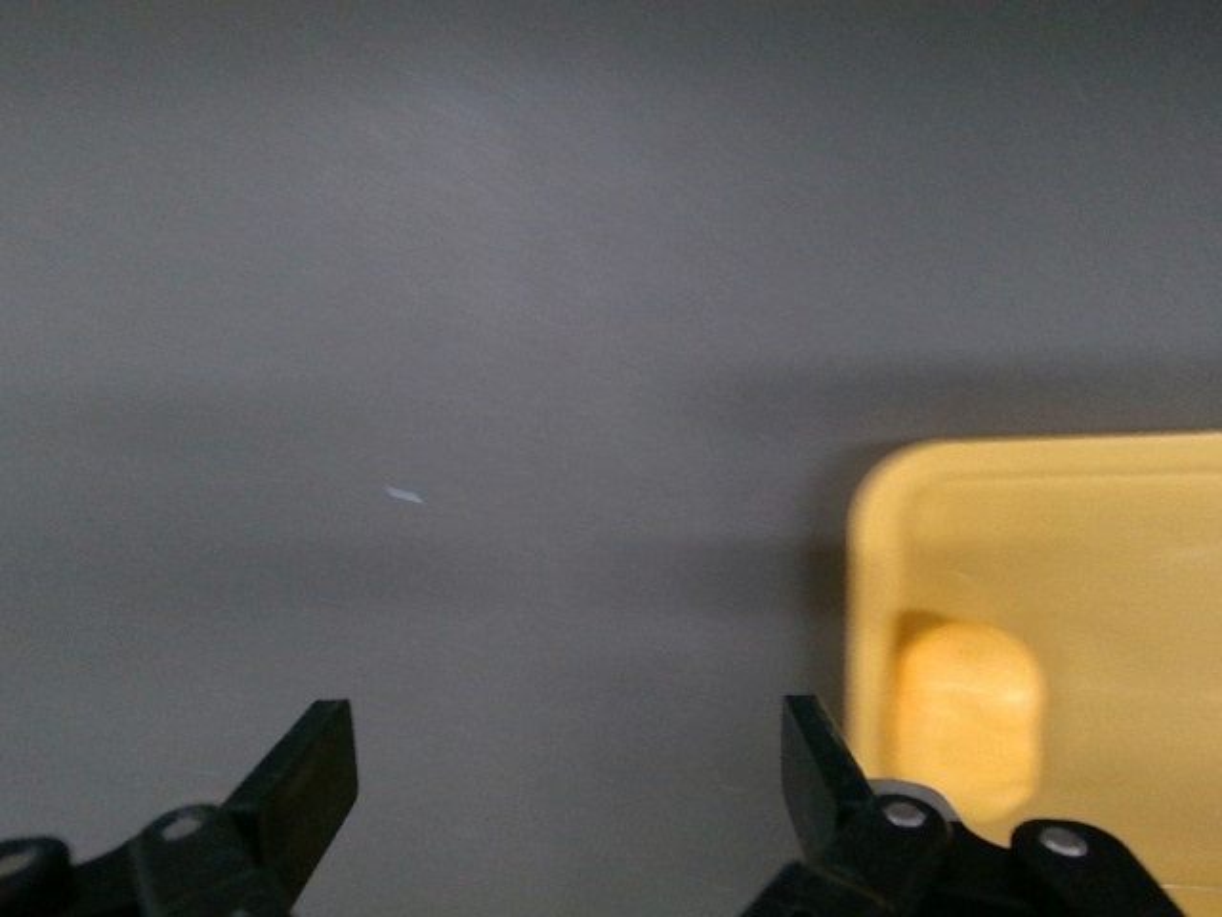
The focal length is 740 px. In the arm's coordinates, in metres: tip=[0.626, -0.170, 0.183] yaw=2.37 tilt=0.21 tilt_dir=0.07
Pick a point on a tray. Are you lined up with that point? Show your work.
Tray: pixel (1108, 554)
Where the gripper would land: (651, 499)
Offset right in the image ≈ 0.202 m
Offset up in the image ≈ -0.020 m
Image right, in the arm's axes = (cos(yaw), sin(yaw)) = (cos(2.37), sin(2.37)) = (-0.717, 0.697)
Image up, in the arm's axes = (-sin(yaw), cos(yaw)) = (-0.697, -0.717)
Move = offset right × image right + offset up × image up = 0.202 × (-0.717, 0.697) + (-0.020) × (-0.697, -0.717) = (-0.131, 0.155) m
New position = tip + move = (0.626, -0.170) + (-0.131, 0.155) = (0.495, -0.015) m
Distance to move = √((-0.131)² + 0.155²) = 0.203 m
Lined up (within 0.02 m)? 0.203 ≥ 0.02, so no
